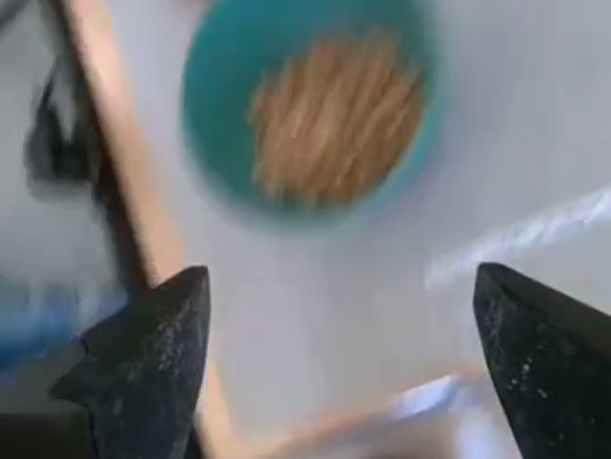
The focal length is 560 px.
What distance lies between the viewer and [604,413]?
0.234ft

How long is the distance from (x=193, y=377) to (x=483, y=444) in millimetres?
251

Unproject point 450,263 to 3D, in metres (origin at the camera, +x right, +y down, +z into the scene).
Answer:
(0.078, 0.018, 0.308)

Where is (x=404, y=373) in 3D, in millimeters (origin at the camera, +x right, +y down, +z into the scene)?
(55, 80, 319)

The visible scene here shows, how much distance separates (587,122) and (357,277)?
0.15 m

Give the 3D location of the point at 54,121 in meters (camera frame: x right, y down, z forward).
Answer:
(-0.203, -0.087, 0.440)

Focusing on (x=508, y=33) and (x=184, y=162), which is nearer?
(x=508, y=33)

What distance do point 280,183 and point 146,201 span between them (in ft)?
0.50

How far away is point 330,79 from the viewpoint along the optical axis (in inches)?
12.47

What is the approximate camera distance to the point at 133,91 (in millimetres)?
440

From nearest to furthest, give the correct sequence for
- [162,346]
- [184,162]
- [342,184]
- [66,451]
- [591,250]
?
[66,451] < [162,346] < [591,250] < [342,184] < [184,162]

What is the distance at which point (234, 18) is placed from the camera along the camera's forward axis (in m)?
0.31

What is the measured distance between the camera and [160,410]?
75 millimetres

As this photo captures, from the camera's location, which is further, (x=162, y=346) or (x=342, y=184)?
(x=342, y=184)

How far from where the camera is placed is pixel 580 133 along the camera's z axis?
0.28 metres

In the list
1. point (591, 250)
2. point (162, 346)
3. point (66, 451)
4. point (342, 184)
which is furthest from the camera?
point (342, 184)

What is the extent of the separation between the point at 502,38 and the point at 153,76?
0.26 m

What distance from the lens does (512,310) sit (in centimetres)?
9.3

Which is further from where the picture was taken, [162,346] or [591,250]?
[591,250]

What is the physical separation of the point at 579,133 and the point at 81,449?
28.2 centimetres

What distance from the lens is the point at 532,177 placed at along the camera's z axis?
0.29 metres

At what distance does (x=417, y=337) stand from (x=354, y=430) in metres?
0.07

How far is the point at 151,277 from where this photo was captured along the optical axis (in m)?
0.42
